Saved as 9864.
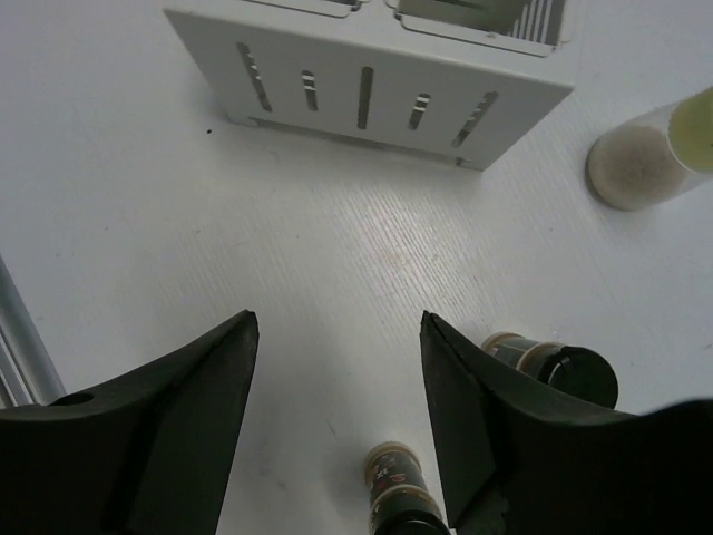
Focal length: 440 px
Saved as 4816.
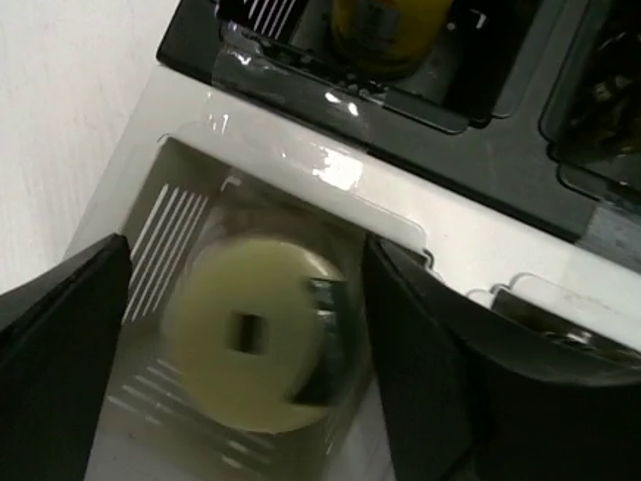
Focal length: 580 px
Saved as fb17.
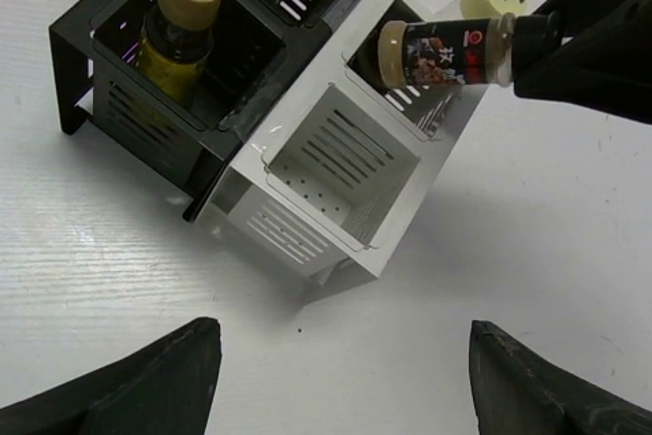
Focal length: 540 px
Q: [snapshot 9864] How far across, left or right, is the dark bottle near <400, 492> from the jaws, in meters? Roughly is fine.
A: 0.03 m right, approximately.
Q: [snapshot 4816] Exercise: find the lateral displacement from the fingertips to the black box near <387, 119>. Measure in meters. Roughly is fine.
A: Just about 0.04 m right.
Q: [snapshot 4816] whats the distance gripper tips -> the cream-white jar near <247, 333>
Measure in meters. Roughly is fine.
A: Roughly 0.02 m.
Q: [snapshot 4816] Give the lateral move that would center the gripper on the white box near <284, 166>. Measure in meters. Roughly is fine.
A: Around 0.01 m right.
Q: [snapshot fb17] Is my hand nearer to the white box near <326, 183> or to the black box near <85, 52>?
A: Go with the black box.
